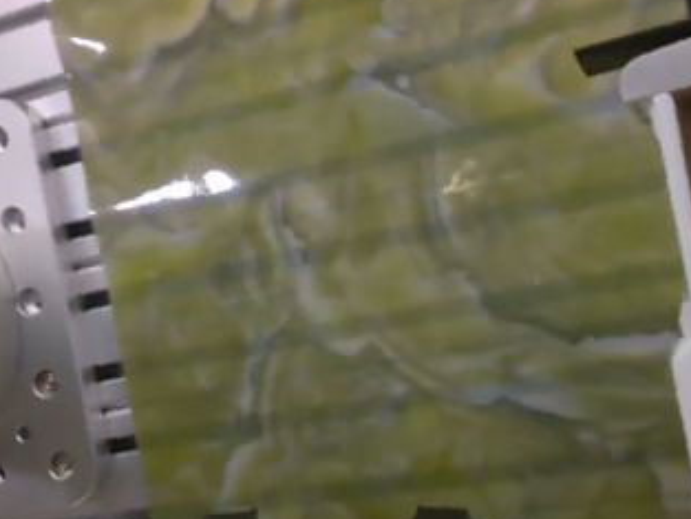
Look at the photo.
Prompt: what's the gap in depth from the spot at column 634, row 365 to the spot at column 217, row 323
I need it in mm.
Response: 69 millimeters

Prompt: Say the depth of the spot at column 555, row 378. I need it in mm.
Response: 465 millimeters

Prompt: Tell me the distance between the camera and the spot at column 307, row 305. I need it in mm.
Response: 505 millimeters

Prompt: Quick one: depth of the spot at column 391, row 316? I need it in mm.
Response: 490 millimeters

